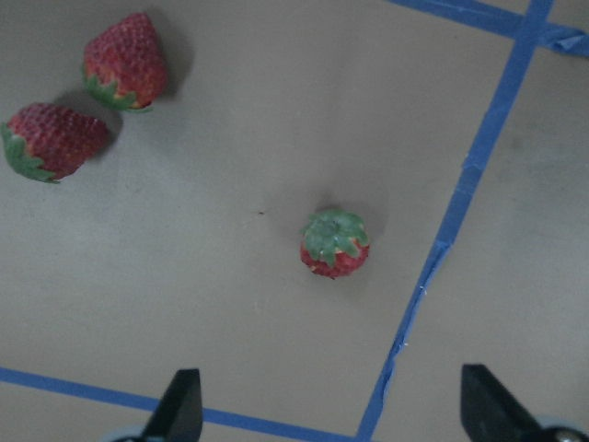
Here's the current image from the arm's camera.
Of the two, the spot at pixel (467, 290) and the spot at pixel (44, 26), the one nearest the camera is the spot at pixel (44, 26).
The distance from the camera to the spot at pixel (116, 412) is 25cm.
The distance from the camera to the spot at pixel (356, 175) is 20cm.
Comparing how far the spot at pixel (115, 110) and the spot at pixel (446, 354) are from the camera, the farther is the spot at pixel (446, 354).
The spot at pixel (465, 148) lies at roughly 20cm from the camera.
